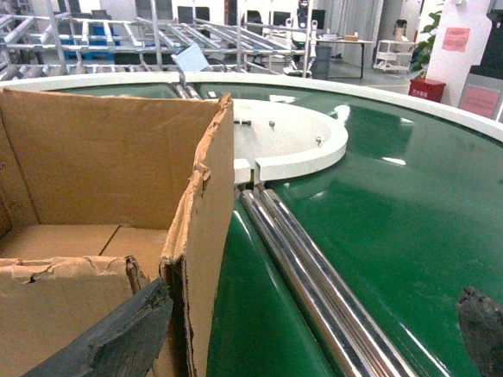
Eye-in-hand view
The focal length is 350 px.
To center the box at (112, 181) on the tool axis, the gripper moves 24.0 centimeters left and 12.3 centimeters down.
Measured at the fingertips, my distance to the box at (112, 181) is 43.5 centimeters.
